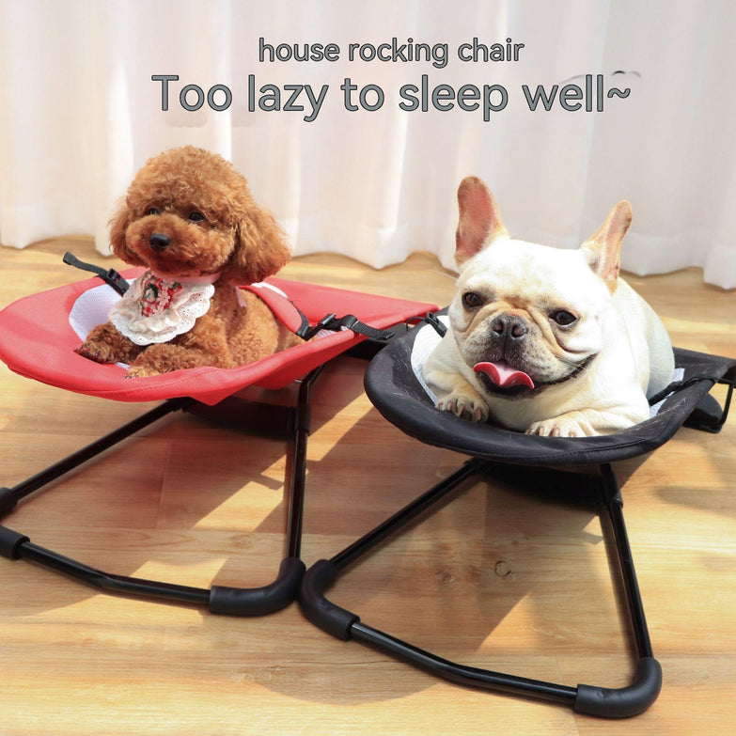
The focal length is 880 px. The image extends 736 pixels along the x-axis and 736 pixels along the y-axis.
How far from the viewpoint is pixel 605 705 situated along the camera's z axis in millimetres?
1149

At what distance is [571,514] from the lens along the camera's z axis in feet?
5.13

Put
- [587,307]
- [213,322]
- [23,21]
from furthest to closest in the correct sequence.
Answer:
[23,21] > [213,322] > [587,307]

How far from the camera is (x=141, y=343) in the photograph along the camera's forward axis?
146 centimetres

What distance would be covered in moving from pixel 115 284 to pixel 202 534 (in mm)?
518

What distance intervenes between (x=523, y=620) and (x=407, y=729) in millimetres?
279

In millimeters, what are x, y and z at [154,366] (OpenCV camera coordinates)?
(-348, -3, 1431)

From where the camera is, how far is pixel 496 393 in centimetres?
125

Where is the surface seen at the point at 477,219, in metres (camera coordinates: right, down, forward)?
(0.17, -0.23, 1.34)

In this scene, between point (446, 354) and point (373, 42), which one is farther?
point (373, 42)

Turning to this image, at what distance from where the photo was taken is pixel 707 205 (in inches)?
105

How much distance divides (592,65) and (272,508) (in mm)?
1572

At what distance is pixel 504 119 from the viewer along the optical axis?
2.52 meters

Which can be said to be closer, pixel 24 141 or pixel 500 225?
pixel 500 225

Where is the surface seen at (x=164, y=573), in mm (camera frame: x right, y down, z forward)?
(-315, 320, 1362)

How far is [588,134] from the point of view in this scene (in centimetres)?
246

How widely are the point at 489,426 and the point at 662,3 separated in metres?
1.70

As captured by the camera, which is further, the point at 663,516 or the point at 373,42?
the point at 373,42

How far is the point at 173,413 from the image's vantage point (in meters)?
1.79

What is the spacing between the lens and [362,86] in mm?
2486

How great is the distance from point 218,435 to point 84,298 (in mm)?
363

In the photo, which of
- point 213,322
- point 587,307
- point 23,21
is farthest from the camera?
point 23,21

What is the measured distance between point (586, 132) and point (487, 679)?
68.1 inches
